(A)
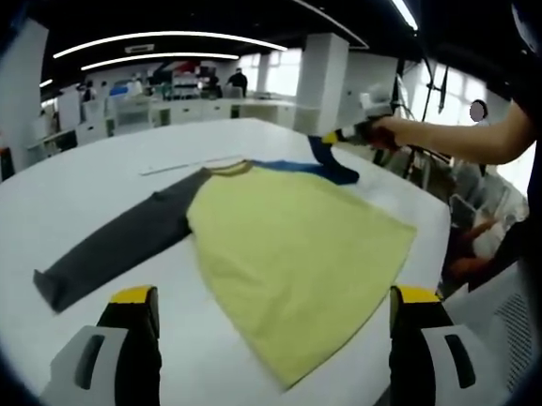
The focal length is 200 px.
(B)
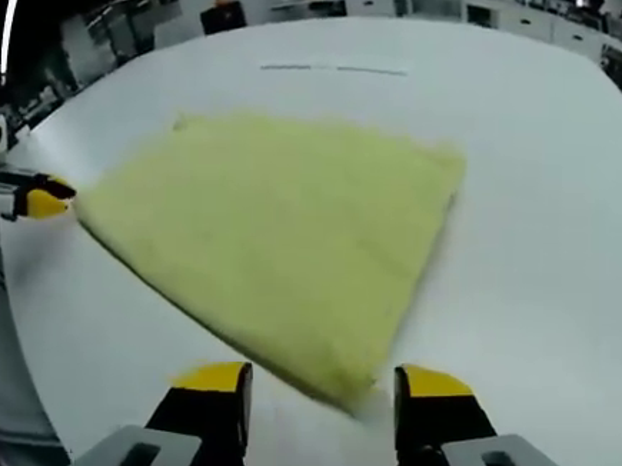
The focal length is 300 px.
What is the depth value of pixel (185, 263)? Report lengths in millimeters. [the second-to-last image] 224 mm
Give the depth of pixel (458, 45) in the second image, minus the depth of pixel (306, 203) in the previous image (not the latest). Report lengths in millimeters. 101 mm
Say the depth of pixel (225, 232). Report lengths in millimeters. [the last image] 212 mm
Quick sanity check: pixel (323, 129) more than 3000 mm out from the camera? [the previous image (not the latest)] yes
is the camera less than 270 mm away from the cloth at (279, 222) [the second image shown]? yes
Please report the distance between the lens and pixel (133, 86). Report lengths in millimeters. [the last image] 737 mm
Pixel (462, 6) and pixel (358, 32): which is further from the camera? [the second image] pixel (462, 6)
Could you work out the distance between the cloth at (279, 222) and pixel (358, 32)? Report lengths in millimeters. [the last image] 649 mm
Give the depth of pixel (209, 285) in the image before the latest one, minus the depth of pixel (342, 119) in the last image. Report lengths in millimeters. -112 mm
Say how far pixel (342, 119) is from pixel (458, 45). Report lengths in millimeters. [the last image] 399 mm
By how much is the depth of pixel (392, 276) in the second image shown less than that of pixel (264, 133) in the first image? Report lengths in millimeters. 690 mm
